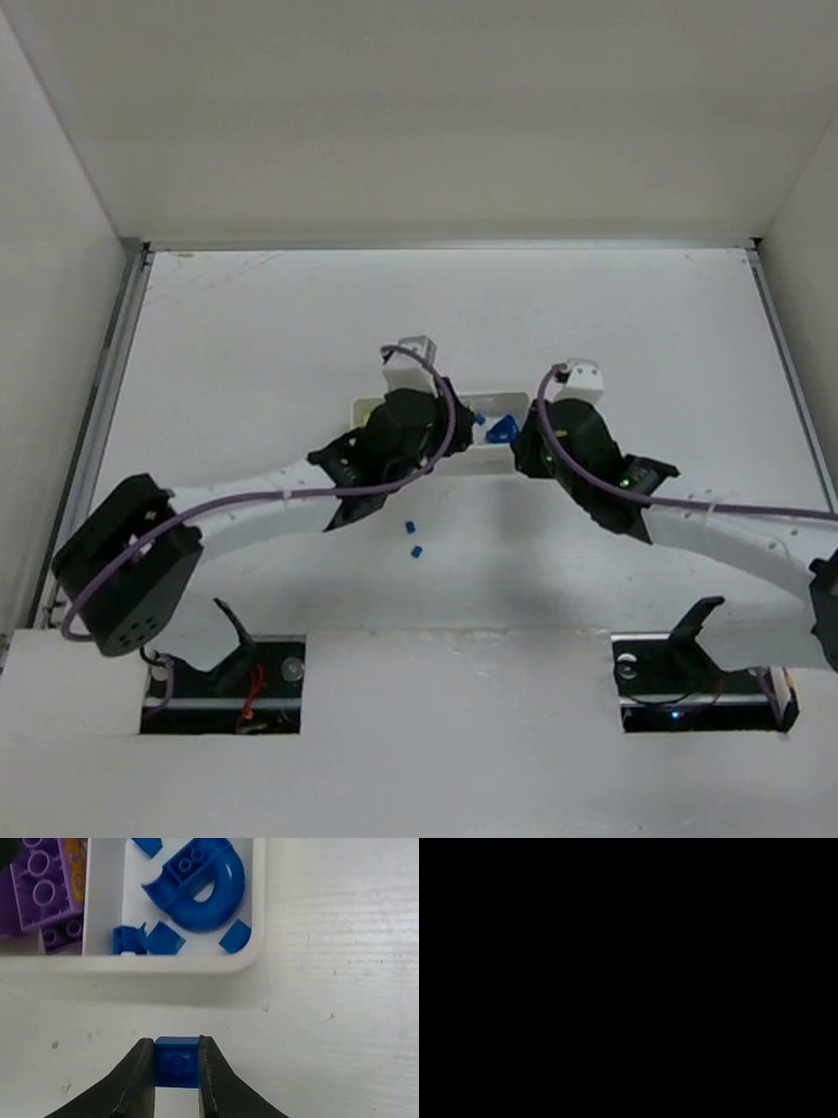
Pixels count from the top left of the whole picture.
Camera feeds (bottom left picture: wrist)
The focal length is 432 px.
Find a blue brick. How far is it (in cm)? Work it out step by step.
Location: (176, 1064)
Edge pixels: (176, 1036), (176, 1088)
Apparent size = 1088 − 1036 = 52 px
True size ≈ 1.7 cm
Depth = focal length × true size / apparent size = 432 × 1.7 / 52 = 14.1 cm
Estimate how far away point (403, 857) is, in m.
0.20
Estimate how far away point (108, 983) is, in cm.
25.1
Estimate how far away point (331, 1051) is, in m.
0.21
